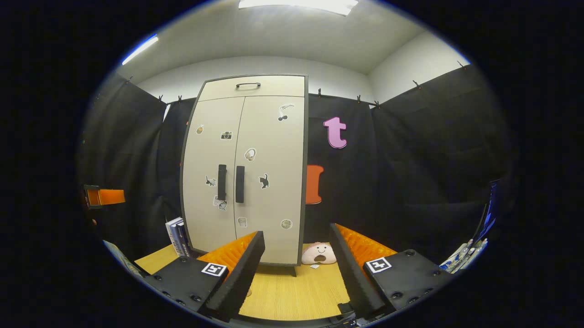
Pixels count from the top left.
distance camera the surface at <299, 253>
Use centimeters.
51.7
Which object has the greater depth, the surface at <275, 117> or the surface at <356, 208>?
surface at <356, 208>
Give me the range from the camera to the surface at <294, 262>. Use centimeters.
51.1
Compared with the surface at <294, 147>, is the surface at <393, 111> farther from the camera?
yes
